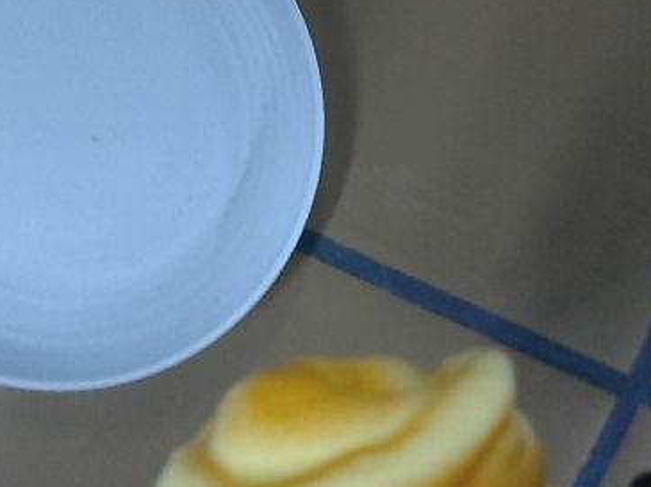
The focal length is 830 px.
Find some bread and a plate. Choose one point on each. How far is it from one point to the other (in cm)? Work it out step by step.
Bread: at (362, 466), depth ≈ 12.0 cm
Plate: at (57, 118), depth ≈ 33.0 cm
Difference in the image plane ≈ 10.9 cm
Depth difference = 33.0 - 12.0 = 21.0 cm
Total distance = √(difference in the image plane² + depth difference²) = √(10.9² + 21.0²) = 23.7 cm
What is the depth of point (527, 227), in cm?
33.9
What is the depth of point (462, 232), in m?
0.339
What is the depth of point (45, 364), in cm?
32.2
